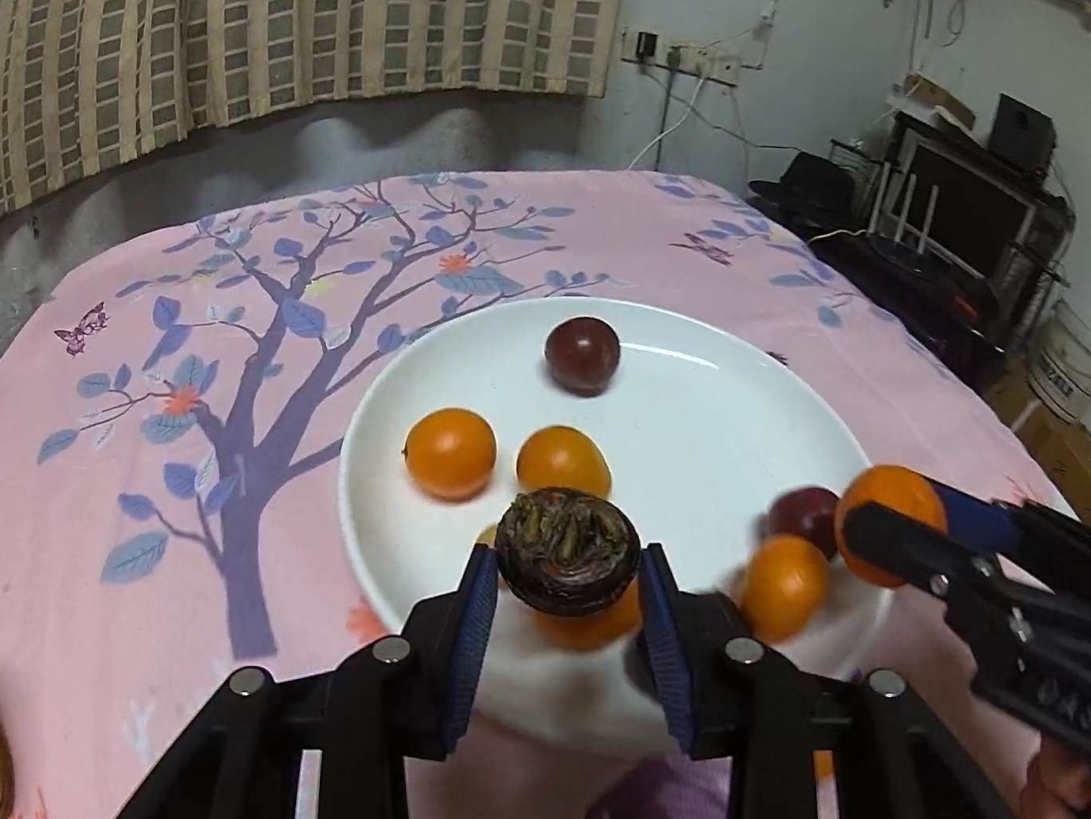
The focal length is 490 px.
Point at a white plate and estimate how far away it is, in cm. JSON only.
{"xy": [701, 427], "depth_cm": 26.7}
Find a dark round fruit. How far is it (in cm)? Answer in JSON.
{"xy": [583, 348], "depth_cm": 25.3}
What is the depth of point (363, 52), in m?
0.59
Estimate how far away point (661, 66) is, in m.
0.87
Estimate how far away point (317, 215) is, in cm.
41.7
